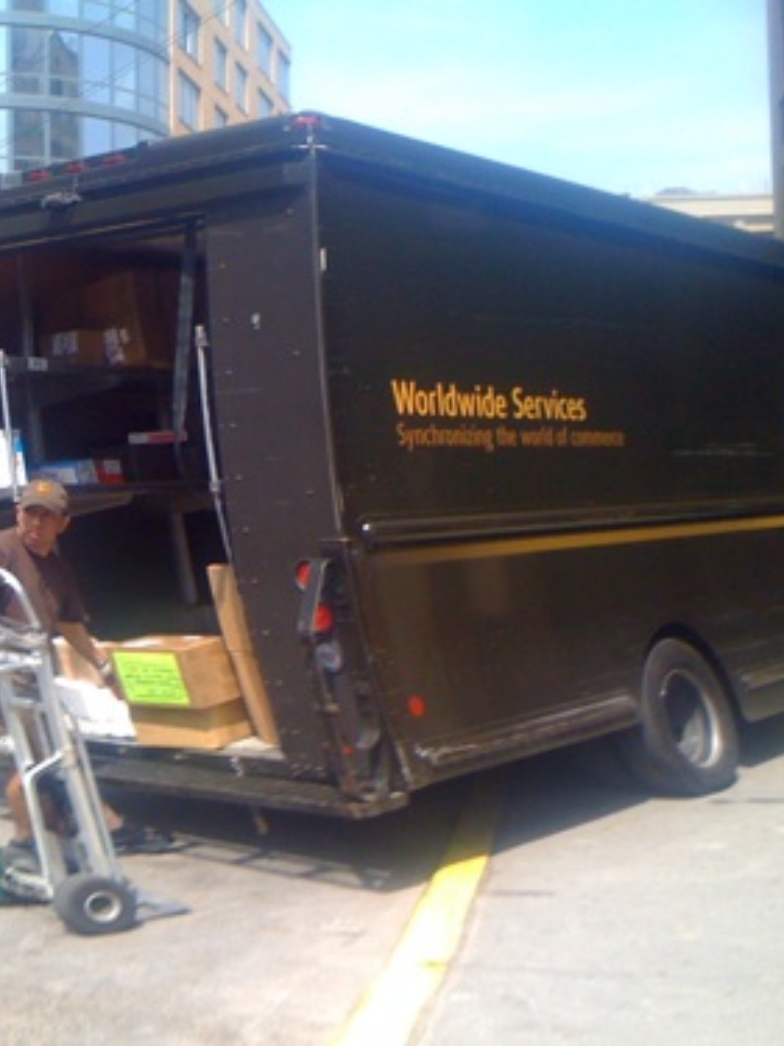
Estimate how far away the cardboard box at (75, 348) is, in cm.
794.5
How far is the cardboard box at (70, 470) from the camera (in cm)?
797.3
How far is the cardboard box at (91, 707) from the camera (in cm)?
700.0
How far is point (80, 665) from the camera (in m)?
7.17
